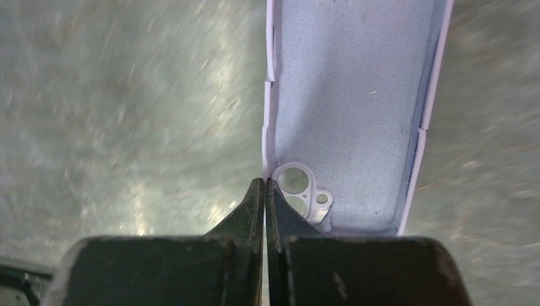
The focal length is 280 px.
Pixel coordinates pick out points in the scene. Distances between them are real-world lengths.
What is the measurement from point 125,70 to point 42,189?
13.6 centimetres

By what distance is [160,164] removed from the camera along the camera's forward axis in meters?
0.189

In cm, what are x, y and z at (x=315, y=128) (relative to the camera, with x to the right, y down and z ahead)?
(2.7, -1.4, 15.6)

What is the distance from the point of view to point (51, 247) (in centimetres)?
25.2

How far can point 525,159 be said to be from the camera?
150 mm

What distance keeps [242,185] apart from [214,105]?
0.188 ft

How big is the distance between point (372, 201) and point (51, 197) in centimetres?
24.7

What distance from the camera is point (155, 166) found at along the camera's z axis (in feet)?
0.625

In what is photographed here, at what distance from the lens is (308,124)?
0.156 meters

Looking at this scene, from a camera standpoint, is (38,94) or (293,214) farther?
(38,94)

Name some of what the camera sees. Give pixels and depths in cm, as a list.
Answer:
- lilac phone case (353,95): 14.6 cm

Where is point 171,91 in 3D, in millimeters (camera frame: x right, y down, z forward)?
(-58, -37, 163)

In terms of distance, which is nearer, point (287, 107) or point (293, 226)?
point (293, 226)

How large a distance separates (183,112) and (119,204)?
10.2cm

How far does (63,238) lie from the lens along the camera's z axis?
243 millimetres

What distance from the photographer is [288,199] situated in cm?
17.5

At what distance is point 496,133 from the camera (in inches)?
5.75

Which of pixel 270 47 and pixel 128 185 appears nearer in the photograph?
pixel 270 47
